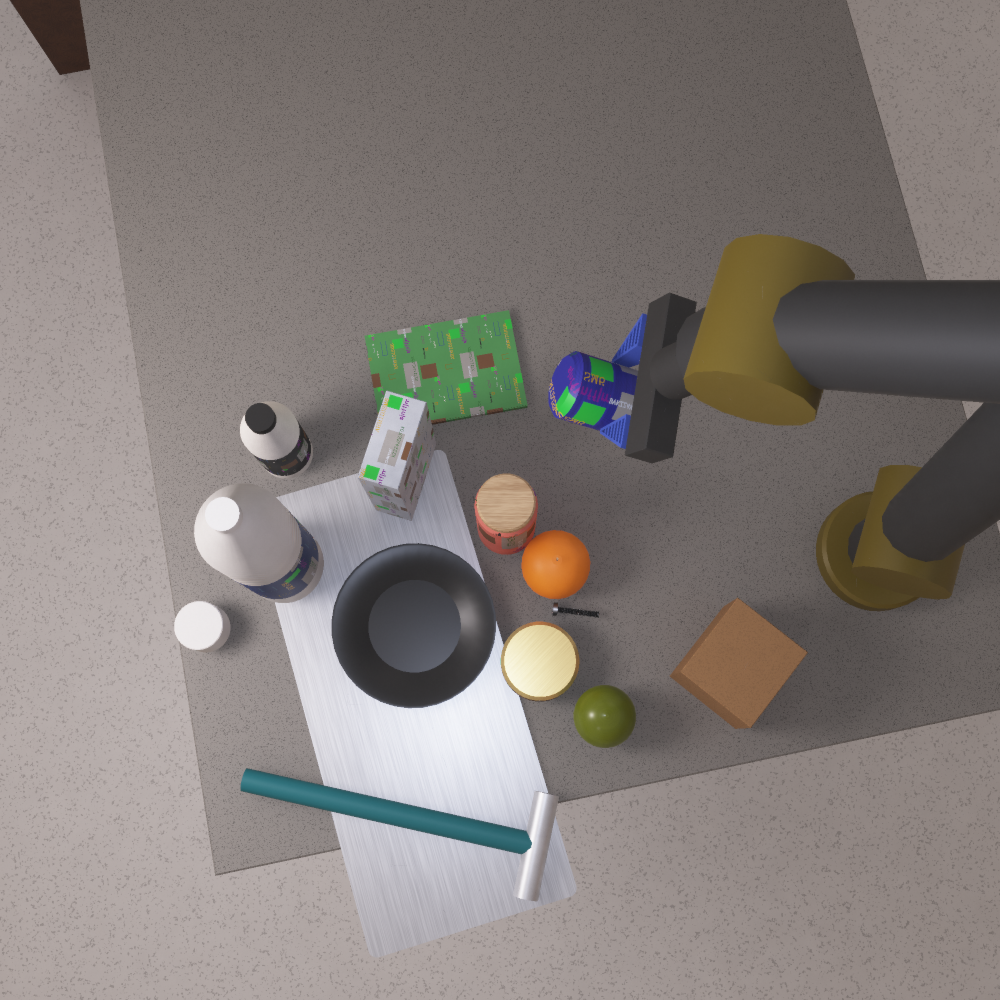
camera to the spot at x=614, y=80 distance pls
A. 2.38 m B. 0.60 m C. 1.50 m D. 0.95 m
C
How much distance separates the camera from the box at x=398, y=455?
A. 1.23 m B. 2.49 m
A
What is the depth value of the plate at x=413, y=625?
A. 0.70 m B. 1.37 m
B
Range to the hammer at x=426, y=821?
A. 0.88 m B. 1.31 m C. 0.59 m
B
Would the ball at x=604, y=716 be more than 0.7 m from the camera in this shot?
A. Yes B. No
A
